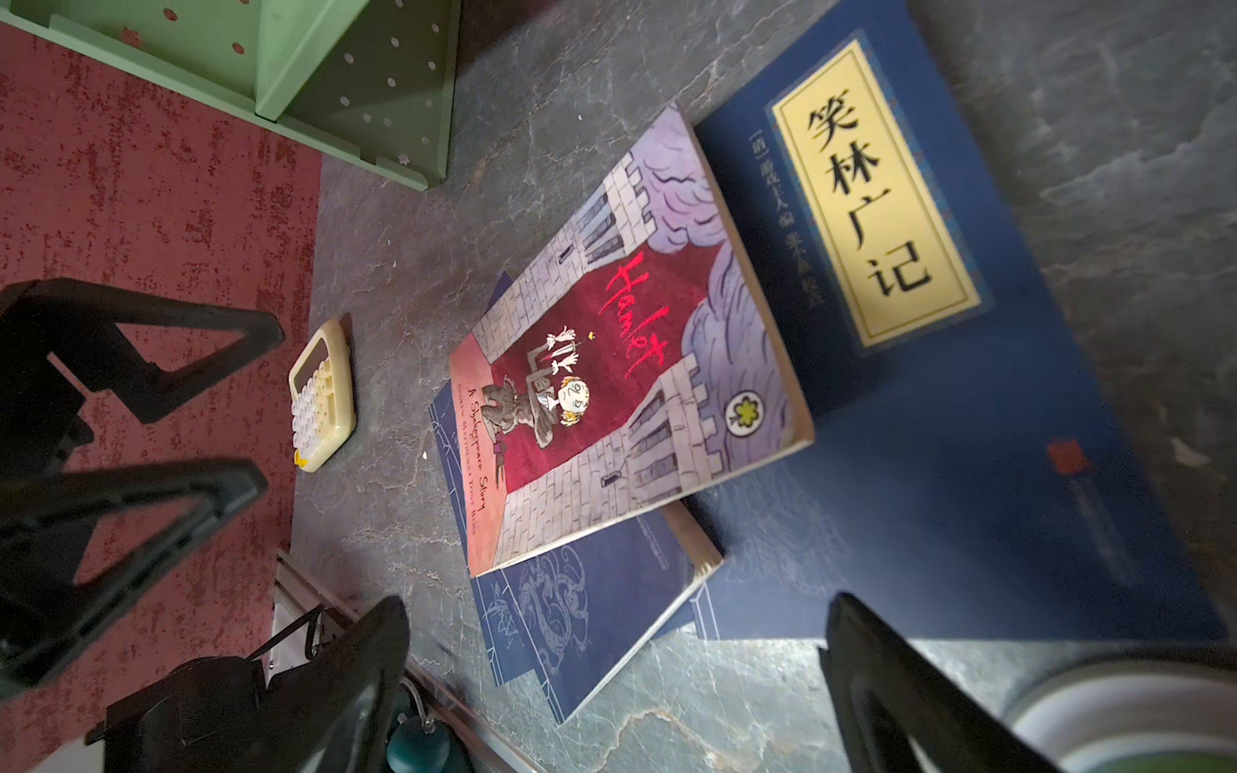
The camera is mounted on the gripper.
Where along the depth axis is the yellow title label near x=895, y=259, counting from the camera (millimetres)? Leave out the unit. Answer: 134
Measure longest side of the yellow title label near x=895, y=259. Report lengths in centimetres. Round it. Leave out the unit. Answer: 9
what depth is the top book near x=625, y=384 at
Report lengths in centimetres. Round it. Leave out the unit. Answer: 17
